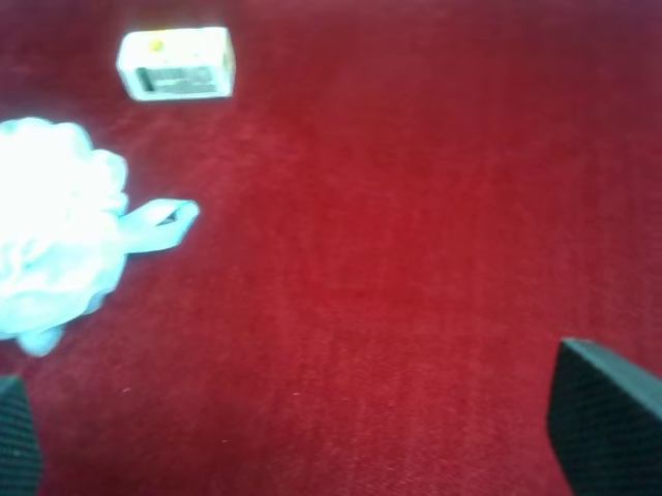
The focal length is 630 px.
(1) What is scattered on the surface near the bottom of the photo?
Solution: Small pale specks
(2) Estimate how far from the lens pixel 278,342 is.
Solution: About 40.1 centimetres
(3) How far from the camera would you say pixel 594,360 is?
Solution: About 10.7 centimetres
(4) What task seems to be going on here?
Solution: The gripper, which holds nothing between its fingers, may be about to pick up one of the objects on the surface.
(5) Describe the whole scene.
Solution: A deep red surface fills most of the view, with a small whitish box near the top left. Below the box is a bright, pale blue-white ruffled object with a loop sticking out of it. Dark gripper fingers show at the lower left and lower right edges.
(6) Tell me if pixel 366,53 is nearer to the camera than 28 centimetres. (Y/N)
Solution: N
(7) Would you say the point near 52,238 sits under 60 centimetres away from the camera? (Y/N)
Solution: Y
